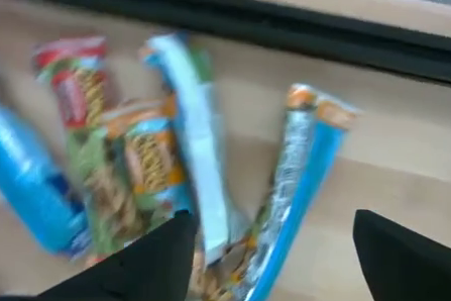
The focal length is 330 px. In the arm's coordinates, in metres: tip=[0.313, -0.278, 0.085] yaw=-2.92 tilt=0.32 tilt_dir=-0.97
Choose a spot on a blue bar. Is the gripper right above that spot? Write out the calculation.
Blue bar: pixel (289, 204)
Going straight down, the gripper lands at: (286, 198)
Error right in the image ≈ 0.001 m
Error up in the image ≈ -0.003 m
Image right, in the arm's axes = (cos(yaw), sin(yaw)) = (cos(-2.92), sin(-2.92)) = (-0.976, -0.220)
Image up, in the arm's axes = (-sin(yaw), cos(yaw)) = (0.220, -0.976)
Move = error right · image right + error up · image up = 0.001 · (-0.976, -0.220) + (-0.003) · (0.220, -0.976) = (-0.002, 0.003) m
New position = tip + move = (0.313, -0.278) + (-0.002, 0.003) = (0.311, -0.275) m
Distance to move = √((-0.002)² + 0.003²) = 0.004 m
Lined up (within 0.02 m)? 0.004 < 0.02, so yes
